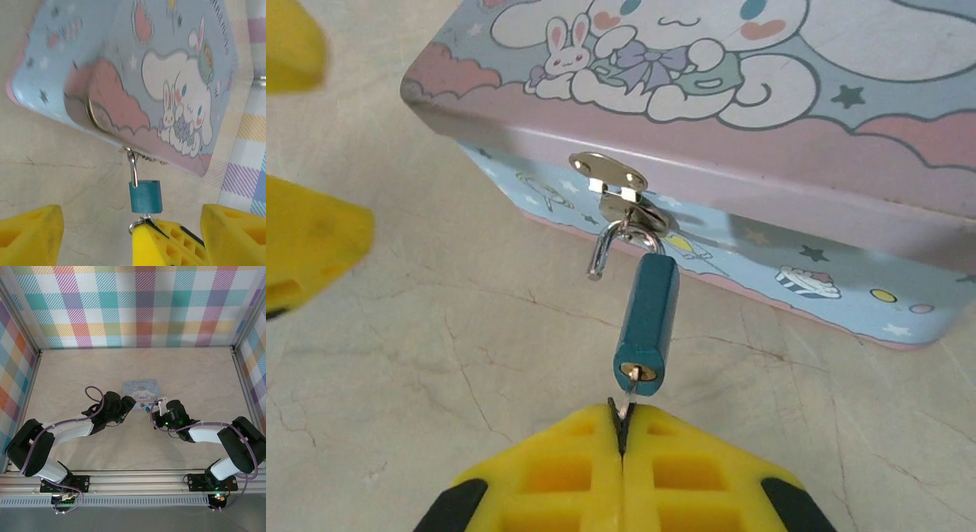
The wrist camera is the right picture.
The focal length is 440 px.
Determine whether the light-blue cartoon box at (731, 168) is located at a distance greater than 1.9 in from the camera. yes
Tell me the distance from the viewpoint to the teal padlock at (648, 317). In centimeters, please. 9.1 cm
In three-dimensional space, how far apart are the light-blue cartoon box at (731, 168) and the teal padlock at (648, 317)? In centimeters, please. 3.4 cm
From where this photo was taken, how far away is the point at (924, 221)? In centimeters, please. 7.0 cm
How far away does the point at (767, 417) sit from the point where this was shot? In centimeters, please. 13.2 cm
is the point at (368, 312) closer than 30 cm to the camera yes
